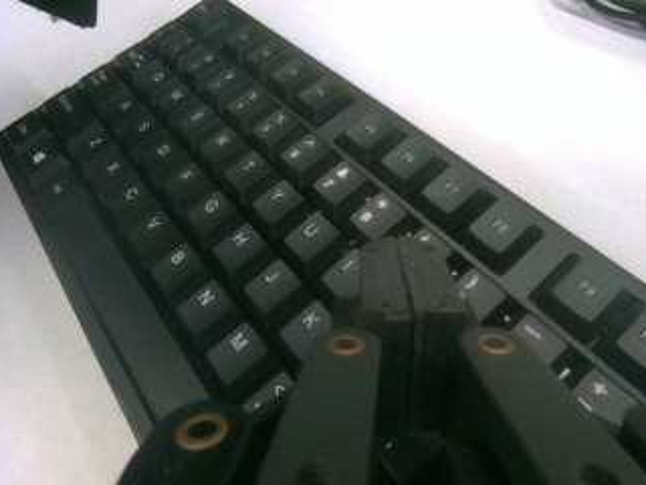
1. Say the depth of the spot at pixel <424, 195>. Tell me briefly.
Close to 5.3 inches.
2. the depth at the spot at pixel <546, 49>? Tell me briefly.
7.4 inches.
3. How much further from the camera does the spot at pixel <128, 435> appear to be than the spot at pixel <326, 348>? Tell me briefly.
2.8 inches farther.
4. which is nearer, the spot at pixel <447, 156> or the spot at pixel <394, 395>
Answer in a sentence.
It's the spot at pixel <394, 395>.
